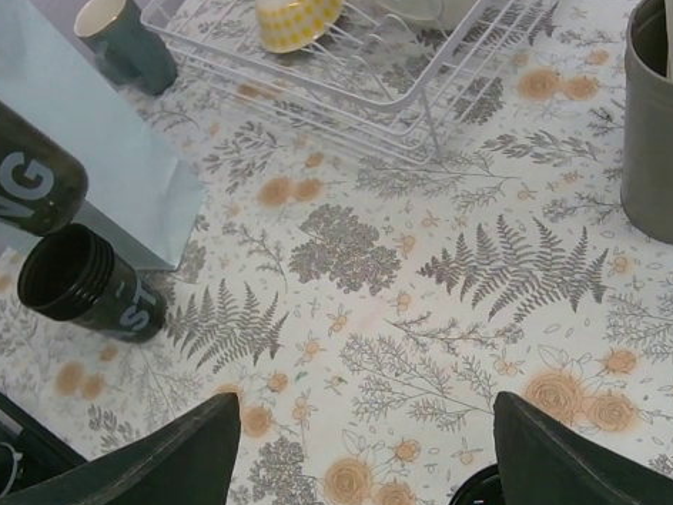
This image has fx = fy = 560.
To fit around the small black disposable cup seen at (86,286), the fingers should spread 7.3 cm.
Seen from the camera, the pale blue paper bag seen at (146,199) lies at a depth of 57.0 cm.
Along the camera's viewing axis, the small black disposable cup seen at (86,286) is 49.1 cm out.
